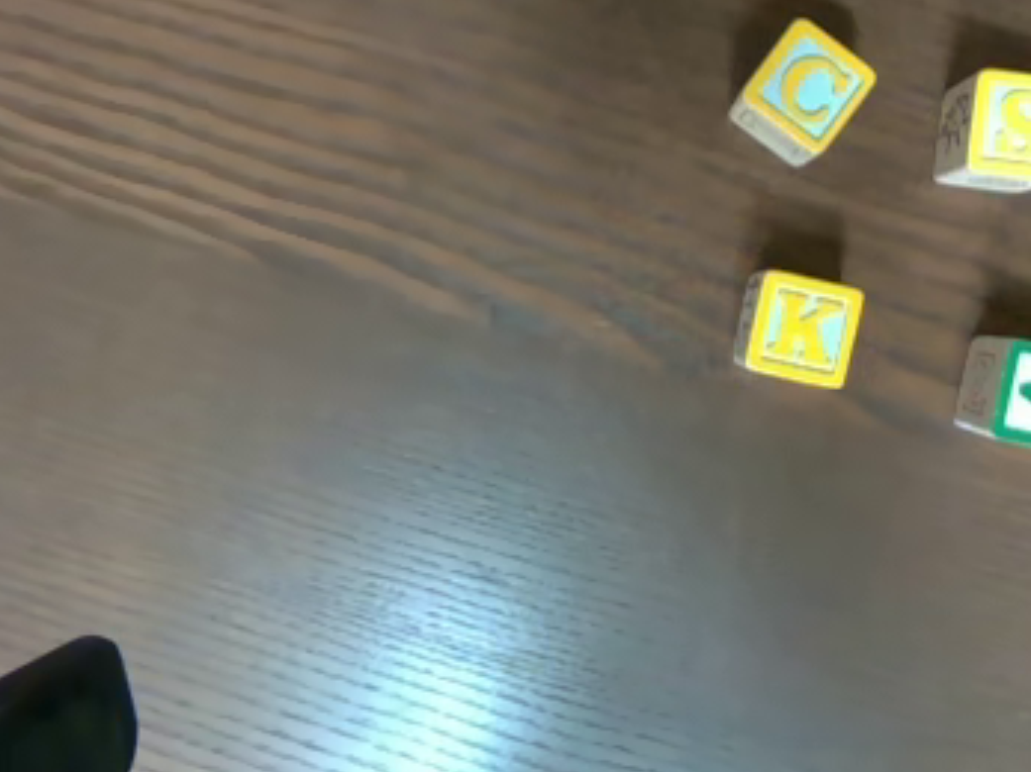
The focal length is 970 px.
<question>On which side should I place a label so it stays clear of the yellowish cube seen at <800, 322>, right or left?</question>
<answer>left</answer>
<question>Suppose the image is mirrored across its horizontal midline. Is the yellowish cube seen at <800, 322> then right or left of centre?</question>
<answer>right</answer>
